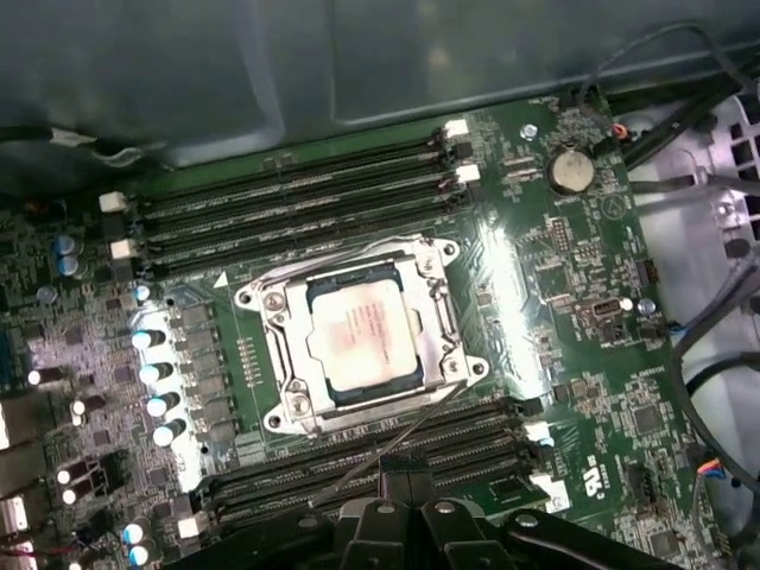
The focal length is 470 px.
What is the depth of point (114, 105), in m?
0.156
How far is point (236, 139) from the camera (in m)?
0.206
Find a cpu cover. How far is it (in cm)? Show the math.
Location: (286, 328)
Endpoints: (271, 358), (454, 311)
Size in pixels = sqrt((454 - 271)^2 + (358 - 311)^2) = 189 px
Actual size ≈ 8.3 cm
Distance from the camera = focal length * actual size / size in pixels = 470 * 8.3 / 189 = 20.6 cm
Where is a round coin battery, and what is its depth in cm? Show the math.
Location: (569, 170)
Endpoints: (546, 168), (595, 174)
Size in pixels = sqrt((595 - 546)^2 + (174 - 168)^2) = 49 px
Actual size ≈ 2.3 cm
Distance from the camera = focal length * actual size / size in pixels = 470 * 2.3 / 49 = 22.1 cm
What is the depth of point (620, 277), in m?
0.226
